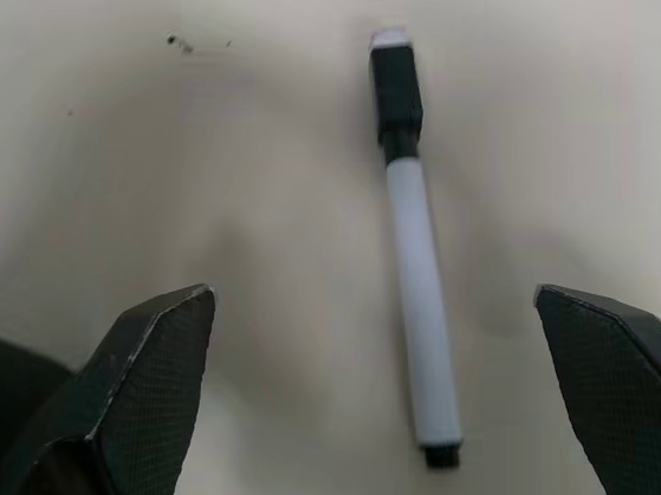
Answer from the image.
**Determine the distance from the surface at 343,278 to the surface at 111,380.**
6.9 centimetres

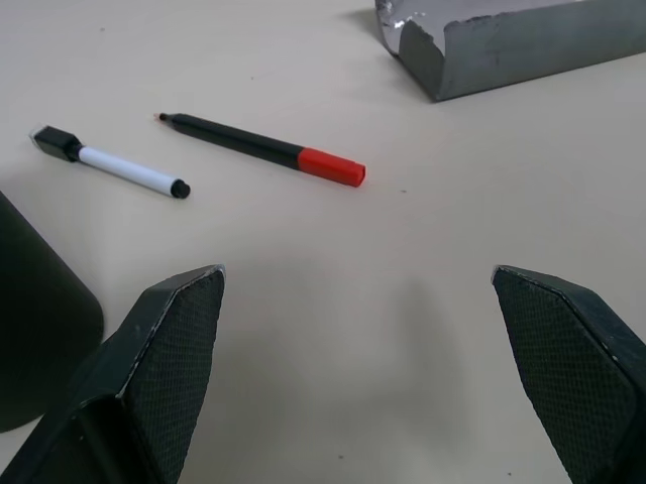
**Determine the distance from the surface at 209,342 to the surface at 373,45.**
25.0 centimetres

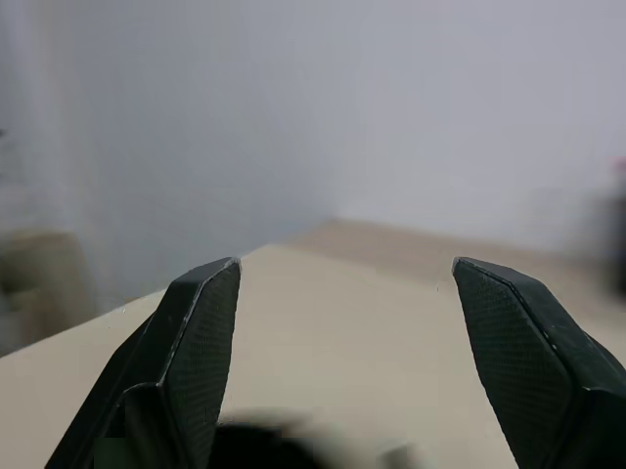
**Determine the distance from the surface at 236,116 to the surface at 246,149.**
7.3 centimetres

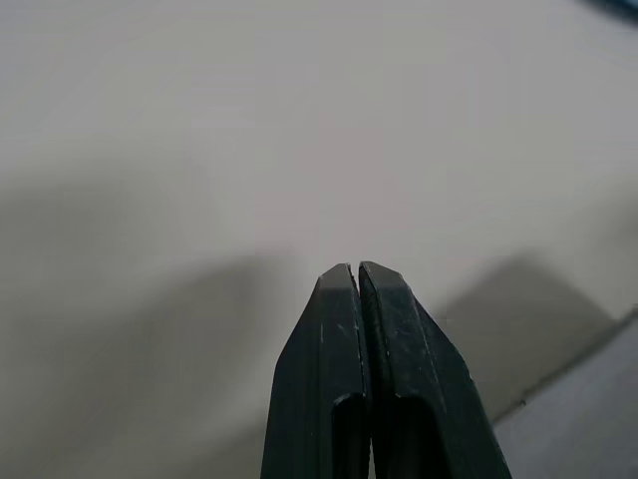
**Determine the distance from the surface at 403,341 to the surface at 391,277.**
1.8 centimetres

